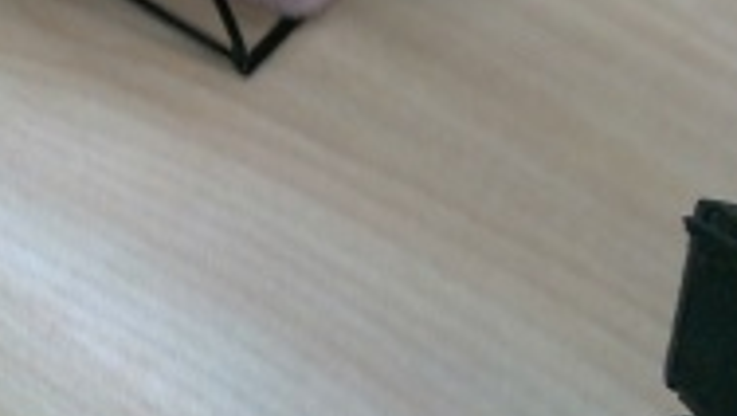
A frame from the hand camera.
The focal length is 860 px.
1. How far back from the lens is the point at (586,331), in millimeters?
200 millimeters
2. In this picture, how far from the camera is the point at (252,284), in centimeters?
19.5 centimeters
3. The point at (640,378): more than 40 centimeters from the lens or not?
nope
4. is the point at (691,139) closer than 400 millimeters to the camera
yep
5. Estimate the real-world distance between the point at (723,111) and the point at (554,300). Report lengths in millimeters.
76 millimeters
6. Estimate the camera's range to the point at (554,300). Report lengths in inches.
7.9 inches
